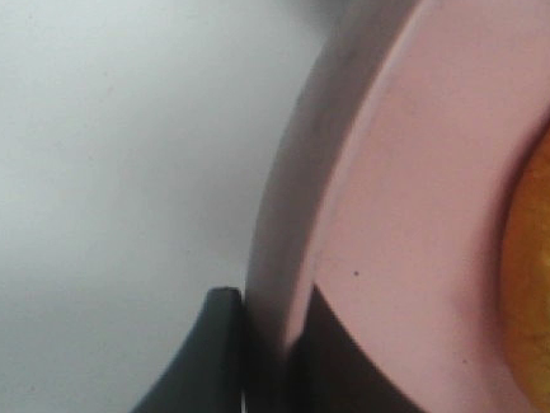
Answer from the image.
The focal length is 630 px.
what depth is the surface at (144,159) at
230 mm
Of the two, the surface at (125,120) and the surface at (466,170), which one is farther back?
The surface at (125,120)
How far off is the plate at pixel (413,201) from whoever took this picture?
138 mm
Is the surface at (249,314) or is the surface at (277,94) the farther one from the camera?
The surface at (277,94)
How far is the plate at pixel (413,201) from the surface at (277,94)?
126 mm
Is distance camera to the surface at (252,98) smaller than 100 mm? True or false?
False
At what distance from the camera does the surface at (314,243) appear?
87 mm
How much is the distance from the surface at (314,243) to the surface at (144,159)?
154 mm
